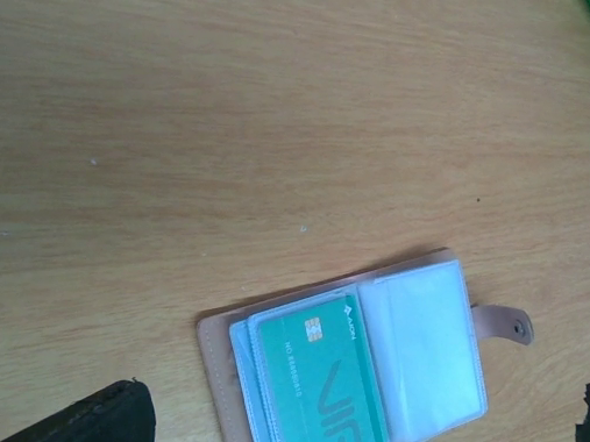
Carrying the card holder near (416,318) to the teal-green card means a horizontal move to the left in the frame.
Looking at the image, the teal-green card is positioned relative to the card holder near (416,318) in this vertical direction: down.
